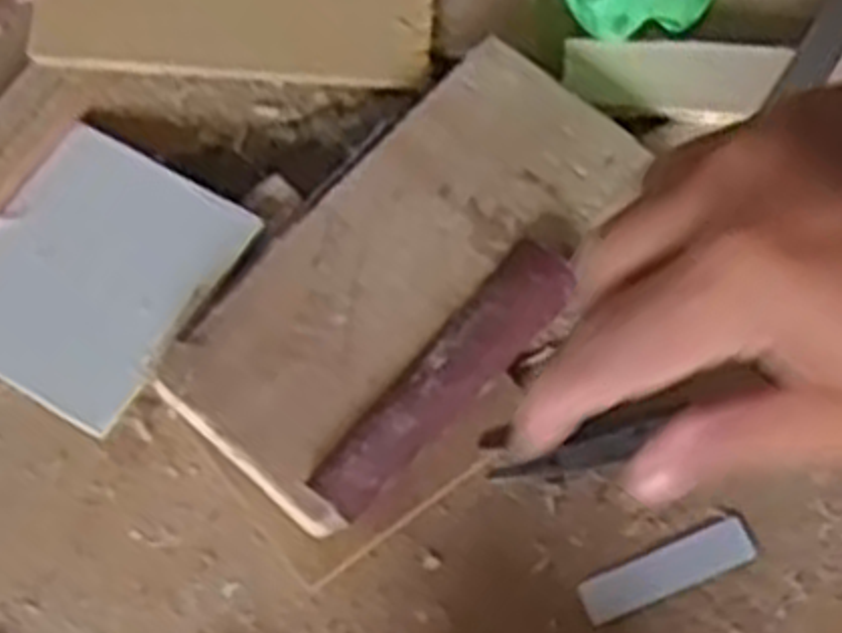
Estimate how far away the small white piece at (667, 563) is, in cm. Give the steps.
Endpoints: (583, 607), (750, 533)
Real size ≈ 5.3 cm
Size in pixels = √((750 - 583)² + (607 - 533)²) = 183 px
Focal length ≈ 1460 px
Distance = focal length × real size / size in pixels = 1460 × 5.3 / 183 = 42.3 cm
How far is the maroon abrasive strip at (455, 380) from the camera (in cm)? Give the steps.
Endpoints: (561, 253), (331, 508)
Real size ≈ 9.6 cm
Size in pixels = √((561 - 331)² + (508 - 253)²) = 343 px
Distance = focal length × real size / size in pixels = 1460 × 9.6 / 343 = 40.9 cm
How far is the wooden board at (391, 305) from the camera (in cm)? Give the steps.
Endpoints: (556, 82), (228, 461)
Real size ≈ 14.9 cm
Size in pixels = √((556 - 228)² + (461 - 82)²) = 501 px
Distance = focal length × real size / size in pixels = 1460 × 14.9 / 501 = 43.4 cm
